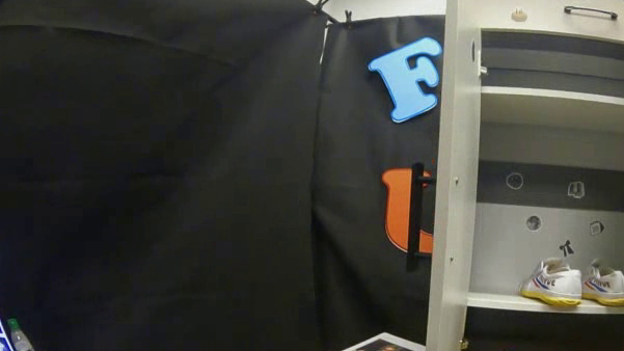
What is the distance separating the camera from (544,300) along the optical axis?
443 mm

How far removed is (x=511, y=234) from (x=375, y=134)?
621 mm

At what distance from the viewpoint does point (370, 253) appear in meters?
1.052

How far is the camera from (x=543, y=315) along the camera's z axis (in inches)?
23.47

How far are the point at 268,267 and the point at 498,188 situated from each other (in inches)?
28.37

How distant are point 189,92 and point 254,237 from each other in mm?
504

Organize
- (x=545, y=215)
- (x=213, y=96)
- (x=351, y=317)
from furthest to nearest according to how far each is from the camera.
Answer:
(x=351, y=317) > (x=213, y=96) > (x=545, y=215)

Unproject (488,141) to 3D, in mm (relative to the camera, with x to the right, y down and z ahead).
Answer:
(413, -103, 709)

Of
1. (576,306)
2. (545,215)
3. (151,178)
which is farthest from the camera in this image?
(151,178)

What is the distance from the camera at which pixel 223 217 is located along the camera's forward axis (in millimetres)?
911

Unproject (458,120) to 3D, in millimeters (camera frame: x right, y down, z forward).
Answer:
(165, -77, 356)

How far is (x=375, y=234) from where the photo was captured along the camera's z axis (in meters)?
1.051

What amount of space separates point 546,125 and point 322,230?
804 millimetres

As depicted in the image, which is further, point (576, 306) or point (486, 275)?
point (486, 275)

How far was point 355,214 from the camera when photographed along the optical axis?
3.571 feet

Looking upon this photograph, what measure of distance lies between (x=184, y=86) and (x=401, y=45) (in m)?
0.782

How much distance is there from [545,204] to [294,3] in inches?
43.89

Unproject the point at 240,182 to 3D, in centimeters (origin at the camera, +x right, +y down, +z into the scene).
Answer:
(-21.2, 1.7, 96.0)

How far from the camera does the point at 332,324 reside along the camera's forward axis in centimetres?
110.2

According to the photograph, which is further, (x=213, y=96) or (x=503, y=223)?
(x=213, y=96)

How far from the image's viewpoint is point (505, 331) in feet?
2.082

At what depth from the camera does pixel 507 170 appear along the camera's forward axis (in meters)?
0.681
